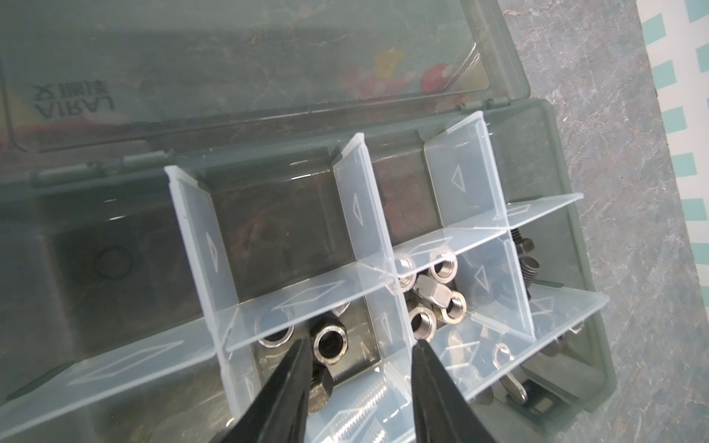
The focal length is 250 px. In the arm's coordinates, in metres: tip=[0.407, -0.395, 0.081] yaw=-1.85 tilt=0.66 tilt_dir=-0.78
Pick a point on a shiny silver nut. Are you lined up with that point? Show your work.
Shiny silver nut: pixel (429, 289)
Going straight down, the gripper lands at: (325, 319)
Gap right in the image: about 0.064 m
Gap up in the image: about 0.012 m
Image right, in the arm's axes = (cos(yaw), sin(yaw)) = (cos(-1.85), sin(-1.85)) = (-0.276, -0.961)
Image up, in the arm's axes = (-sin(yaw), cos(yaw)) = (0.961, -0.276)
Move = gap right * image right + gap up * image up = 0.064 * (-0.276, -0.961) + 0.012 * (0.961, -0.276) = (-0.006, -0.065) m
Goal = tip + move = (0.407, -0.395) + (-0.006, -0.065) = (0.401, -0.460) m
Distance to move = sqrt((-0.006)^2 + (-0.065)^2) = 0.065 m
Lined up (within 0.02 m)? 0.065 >= 0.02, so no
